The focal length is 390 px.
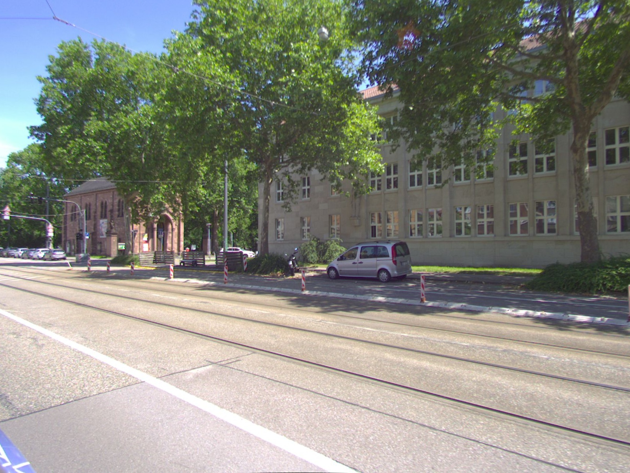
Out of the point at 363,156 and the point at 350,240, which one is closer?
the point at 363,156

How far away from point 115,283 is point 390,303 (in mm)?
12337

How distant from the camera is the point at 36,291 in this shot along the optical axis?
1380 centimetres

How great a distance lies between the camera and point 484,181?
25.2 meters

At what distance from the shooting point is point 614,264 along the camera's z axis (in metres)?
13.0

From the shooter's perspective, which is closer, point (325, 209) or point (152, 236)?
point (325, 209)

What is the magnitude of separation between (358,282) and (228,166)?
48.9ft

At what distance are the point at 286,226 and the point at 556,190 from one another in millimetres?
21121

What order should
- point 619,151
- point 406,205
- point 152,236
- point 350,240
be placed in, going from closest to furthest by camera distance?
point 619,151 < point 406,205 < point 350,240 < point 152,236

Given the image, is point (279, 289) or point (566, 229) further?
point (566, 229)

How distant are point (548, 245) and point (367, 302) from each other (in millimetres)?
16595

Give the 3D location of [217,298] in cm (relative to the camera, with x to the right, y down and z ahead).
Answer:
(-295, 182, 1177)

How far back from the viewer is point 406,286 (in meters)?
16.7

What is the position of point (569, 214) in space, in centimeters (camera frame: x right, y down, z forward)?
(1397, -116, 2209)

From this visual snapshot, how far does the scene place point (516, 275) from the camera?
19086 millimetres

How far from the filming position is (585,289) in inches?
513

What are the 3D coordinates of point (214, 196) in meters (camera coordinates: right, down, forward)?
(-15.30, -5.89, 59.44)

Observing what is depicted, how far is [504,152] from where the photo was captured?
2439 cm

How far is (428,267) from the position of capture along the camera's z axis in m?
25.7

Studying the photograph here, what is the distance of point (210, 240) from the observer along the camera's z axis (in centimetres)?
6304

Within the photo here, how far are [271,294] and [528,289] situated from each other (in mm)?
9342

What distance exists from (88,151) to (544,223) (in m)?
34.9

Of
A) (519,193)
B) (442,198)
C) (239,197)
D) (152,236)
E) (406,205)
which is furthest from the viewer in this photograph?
(239,197)
